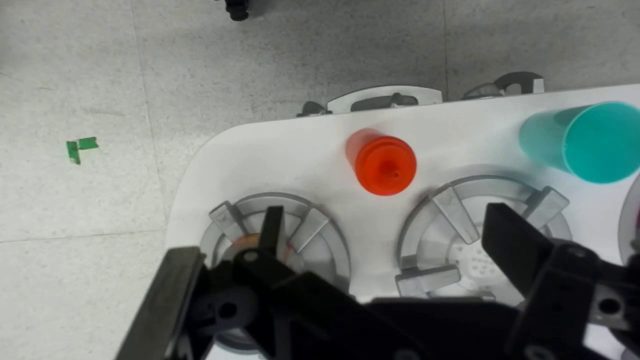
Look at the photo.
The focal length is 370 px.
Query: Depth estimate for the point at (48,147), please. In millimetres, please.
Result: 829 millimetres
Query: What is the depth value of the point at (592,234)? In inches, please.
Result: 11.4 inches
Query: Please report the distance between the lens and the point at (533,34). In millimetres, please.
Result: 682 millimetres
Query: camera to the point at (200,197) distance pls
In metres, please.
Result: 0.321 metres
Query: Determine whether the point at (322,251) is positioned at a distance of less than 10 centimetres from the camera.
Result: No
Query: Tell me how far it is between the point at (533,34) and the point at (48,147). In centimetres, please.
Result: 103.9 centimetres
